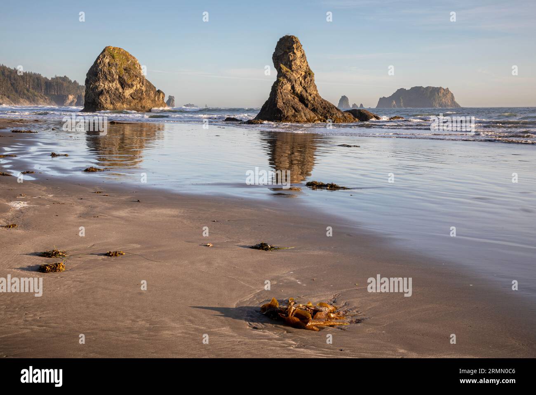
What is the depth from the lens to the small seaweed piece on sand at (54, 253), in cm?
457.8
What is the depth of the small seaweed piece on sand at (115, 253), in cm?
471.1
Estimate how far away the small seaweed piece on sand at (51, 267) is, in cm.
416.8
